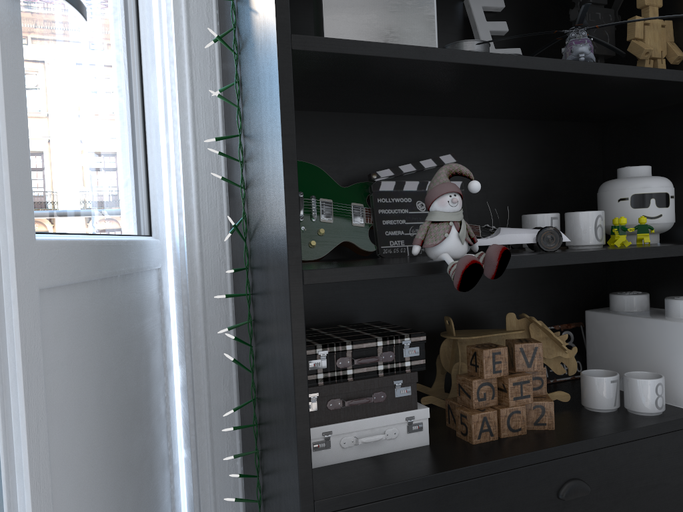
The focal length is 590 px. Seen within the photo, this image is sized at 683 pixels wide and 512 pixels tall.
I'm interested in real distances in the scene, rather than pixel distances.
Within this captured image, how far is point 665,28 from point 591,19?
5.8 inches

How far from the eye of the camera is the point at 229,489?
1.10 m

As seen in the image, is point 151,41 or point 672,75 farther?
point 151,41

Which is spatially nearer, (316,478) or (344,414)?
(316,478)

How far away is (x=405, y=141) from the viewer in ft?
3.92

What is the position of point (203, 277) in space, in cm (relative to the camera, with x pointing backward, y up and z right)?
(-107, -3, -25)

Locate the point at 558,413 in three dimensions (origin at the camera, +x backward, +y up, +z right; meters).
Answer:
(-1.10, -0.28, 0.40)

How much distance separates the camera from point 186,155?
3.48 feet

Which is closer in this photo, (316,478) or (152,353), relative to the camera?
(316,478)

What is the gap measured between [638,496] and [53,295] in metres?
0.96

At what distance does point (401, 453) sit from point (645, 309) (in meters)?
0.65

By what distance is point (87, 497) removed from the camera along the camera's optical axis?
2.46 ft

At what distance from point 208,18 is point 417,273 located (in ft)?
2.04

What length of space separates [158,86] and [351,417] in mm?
763

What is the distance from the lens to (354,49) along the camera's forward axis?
30.9 inches

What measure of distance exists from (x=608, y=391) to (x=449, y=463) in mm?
389

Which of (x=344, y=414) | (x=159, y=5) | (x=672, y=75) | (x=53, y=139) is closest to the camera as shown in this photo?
(x=53, y=139)

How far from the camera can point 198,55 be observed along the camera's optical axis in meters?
1.06

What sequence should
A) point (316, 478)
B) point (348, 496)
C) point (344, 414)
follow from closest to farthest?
point (348, 496) → point (316, 478) → point (344, 414)

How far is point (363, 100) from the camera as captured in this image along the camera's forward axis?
3.44ft

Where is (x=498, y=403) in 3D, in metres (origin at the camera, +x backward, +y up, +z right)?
(-1.01, -0.24, 0.27)

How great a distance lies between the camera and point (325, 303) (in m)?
1.13

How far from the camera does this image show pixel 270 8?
2.50ft
